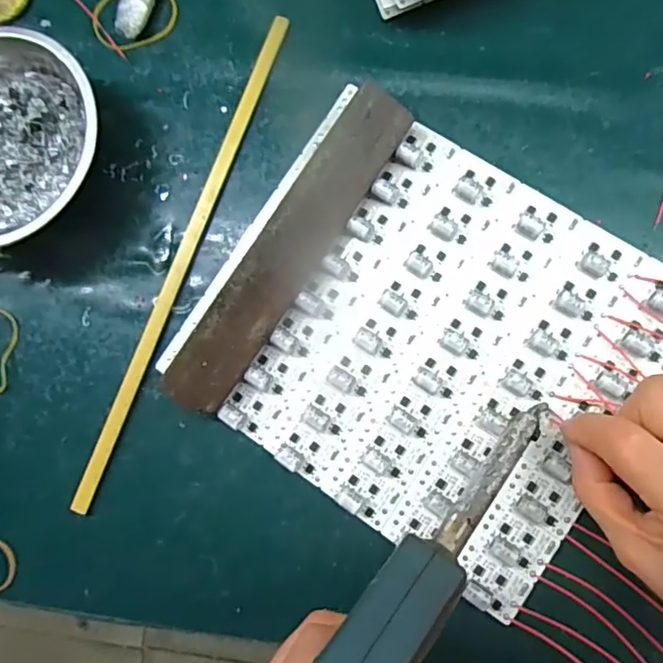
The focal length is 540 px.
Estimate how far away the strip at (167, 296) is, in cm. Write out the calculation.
Opposite edges: (283, 15), (75, 513)
Real span ≈ 31.9 cm
Span in the image = √((283 − 75)² + (513 − 15)²) = 540 px
Depth = focal length × real span / span in the image = 540 × 31.9 / 540 = 31.9 cm
